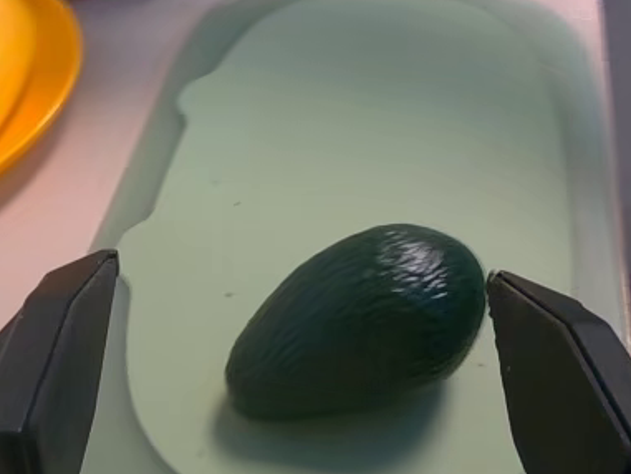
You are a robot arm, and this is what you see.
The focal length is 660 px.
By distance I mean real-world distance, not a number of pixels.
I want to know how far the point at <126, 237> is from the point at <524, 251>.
around 0.166 meters
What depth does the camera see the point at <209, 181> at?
around 0.298 meters
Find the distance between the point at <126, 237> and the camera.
around 0.278 meters
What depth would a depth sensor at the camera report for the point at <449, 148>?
around 0.312 meters
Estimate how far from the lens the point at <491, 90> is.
around 0.337 meters
